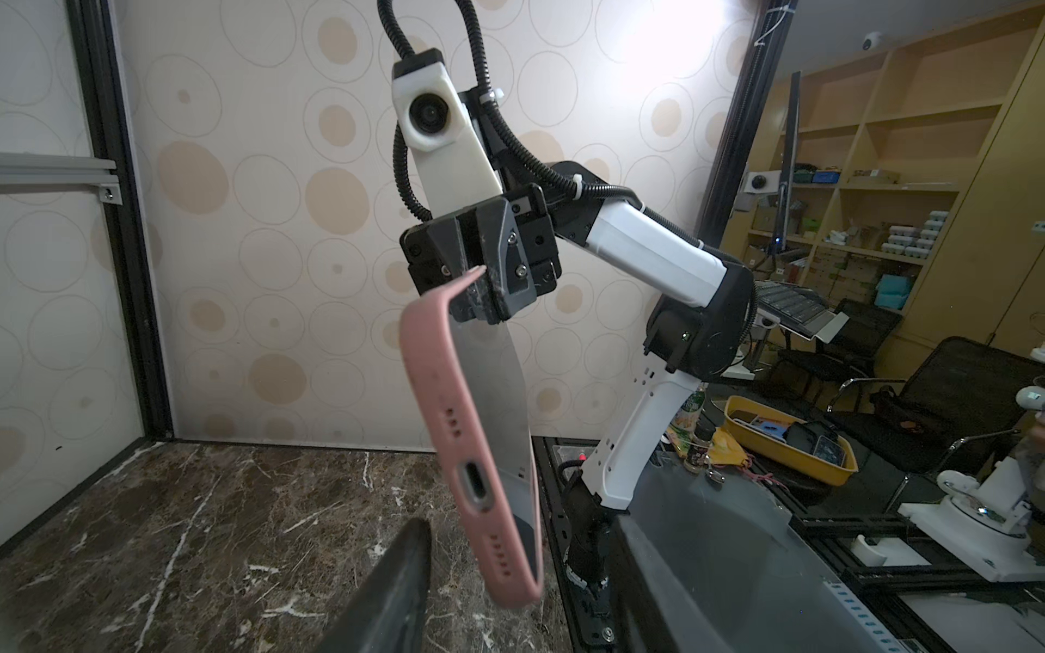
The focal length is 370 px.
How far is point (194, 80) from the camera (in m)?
0.56
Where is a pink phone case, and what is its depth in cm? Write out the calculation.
Position in the image: (426, 341)
Opposite edges: (438, 287), (511, 607)
Apparent span = sqrt((511 - 438)^2 + (607 - 287)^2) = 328 px
Actual span: about 6.7 cm
Distance = focal length * actual span / apparent span = 370 * 6.7 / 328 = 7.6 cm
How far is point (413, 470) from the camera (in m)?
0.69
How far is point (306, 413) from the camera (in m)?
0.76
